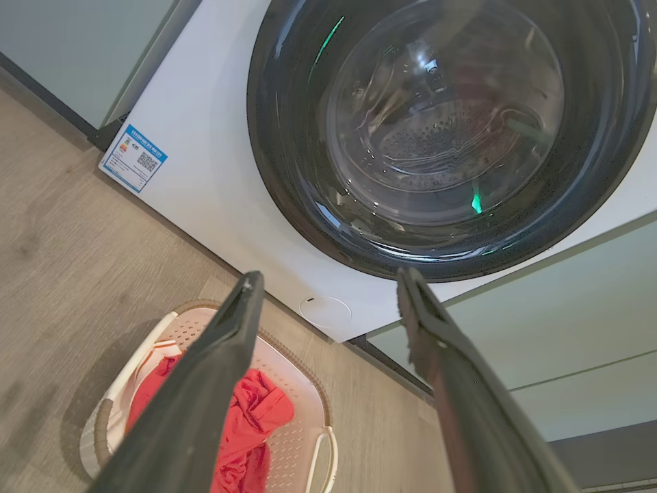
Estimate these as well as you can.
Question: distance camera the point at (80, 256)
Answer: 50.3 cm

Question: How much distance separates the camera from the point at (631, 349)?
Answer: 71.1 cm

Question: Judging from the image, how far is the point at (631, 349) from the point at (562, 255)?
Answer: 39.1 cm

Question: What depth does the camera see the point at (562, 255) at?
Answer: 54.7 cm

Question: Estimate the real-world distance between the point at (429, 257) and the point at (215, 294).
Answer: 39.9 cm

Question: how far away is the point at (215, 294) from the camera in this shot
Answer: 64.4 cm

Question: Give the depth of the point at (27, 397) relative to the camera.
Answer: 39.0 cm

